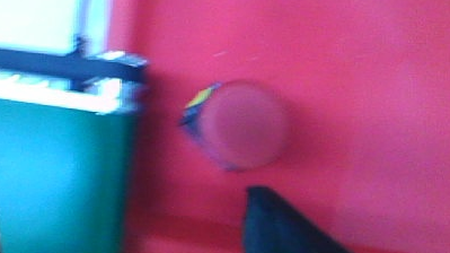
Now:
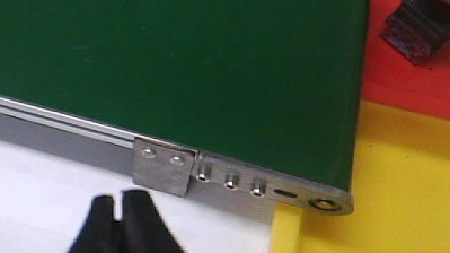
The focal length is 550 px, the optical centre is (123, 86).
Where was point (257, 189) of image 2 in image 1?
out of view
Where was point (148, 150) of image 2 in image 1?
out of view
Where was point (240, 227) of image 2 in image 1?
out of view
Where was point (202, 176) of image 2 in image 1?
out of view
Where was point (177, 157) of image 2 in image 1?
out of view
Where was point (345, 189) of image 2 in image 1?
out of view
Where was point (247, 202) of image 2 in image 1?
out of view
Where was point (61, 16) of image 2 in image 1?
out of view
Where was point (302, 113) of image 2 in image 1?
out of view
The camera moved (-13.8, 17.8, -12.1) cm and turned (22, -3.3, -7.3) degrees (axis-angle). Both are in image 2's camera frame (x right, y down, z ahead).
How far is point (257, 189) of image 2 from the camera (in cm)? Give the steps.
Match in image 1: out of view, so can't triangulate
Estimated depth ≈ 28.4 cm
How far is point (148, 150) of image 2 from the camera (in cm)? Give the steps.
Match in image 1: out of view, so can't triangulate
Estimated depth ≈ 29.5 cm
